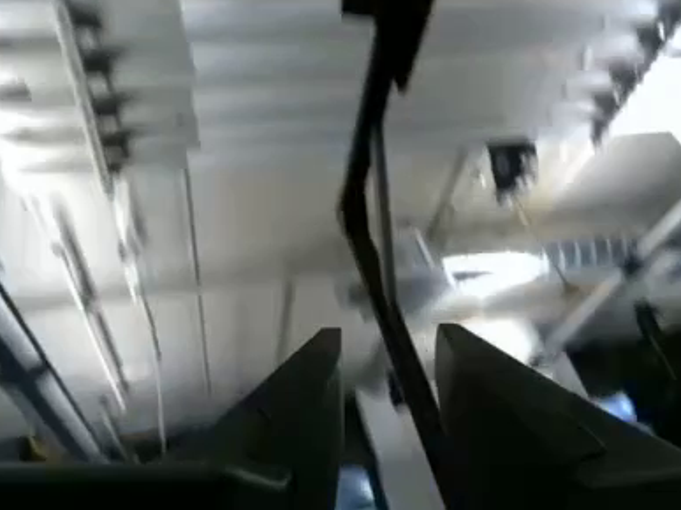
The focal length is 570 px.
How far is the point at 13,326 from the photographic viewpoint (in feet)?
4.134

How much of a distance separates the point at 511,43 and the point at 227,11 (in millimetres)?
597

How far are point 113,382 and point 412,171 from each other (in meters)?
1.365

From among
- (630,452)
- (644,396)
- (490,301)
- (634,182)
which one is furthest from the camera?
(644,396)

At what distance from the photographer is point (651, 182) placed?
5.737 feet

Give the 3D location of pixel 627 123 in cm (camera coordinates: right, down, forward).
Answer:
(73.4, -33.6, 145.9)

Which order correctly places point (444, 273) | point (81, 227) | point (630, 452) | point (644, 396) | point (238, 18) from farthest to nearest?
point (644, 396)
point (444, 273)
point (81, 227)
point (238, 18)
point (630, 452)

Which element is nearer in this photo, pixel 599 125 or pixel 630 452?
pixel 630 452

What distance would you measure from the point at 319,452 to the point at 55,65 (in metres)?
1.110

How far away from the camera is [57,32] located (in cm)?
93.5

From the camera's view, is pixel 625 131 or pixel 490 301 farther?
pixel 490 301

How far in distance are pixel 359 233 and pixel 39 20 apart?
633 mm

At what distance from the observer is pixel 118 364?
2.017m

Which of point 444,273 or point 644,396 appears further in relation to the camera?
point 644,396

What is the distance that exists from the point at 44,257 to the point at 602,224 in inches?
66.87

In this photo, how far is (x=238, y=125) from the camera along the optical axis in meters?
1.226

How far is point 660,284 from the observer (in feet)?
7.330

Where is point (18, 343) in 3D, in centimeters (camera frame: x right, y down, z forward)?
(-74.2, 20.5, 129.5)

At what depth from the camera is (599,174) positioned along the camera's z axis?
1673mm

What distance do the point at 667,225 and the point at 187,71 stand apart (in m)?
1.621

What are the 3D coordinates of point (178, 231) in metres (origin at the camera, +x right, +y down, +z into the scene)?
(-0.429, -0.063, 1.503)

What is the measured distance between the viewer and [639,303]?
237.4 cm

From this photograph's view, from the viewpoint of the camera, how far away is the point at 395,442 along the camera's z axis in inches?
112.19
